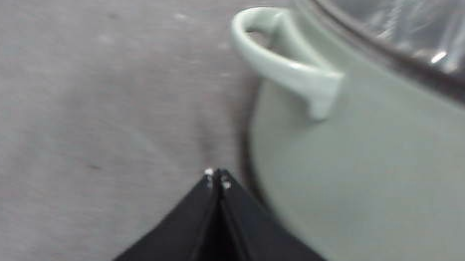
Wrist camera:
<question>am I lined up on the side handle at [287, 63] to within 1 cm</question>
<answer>No</answer>
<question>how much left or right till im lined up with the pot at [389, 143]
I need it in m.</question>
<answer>0.070 to the right</answer>
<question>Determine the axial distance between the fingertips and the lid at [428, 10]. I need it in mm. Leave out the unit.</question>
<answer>193</answer>
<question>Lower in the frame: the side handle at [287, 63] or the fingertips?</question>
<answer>The fingertips</answer>
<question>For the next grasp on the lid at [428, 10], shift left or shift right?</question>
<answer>right</answer>
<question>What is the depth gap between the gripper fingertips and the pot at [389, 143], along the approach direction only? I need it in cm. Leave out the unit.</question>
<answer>5.1</answer>
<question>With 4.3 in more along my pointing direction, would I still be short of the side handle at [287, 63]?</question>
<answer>No</answer>
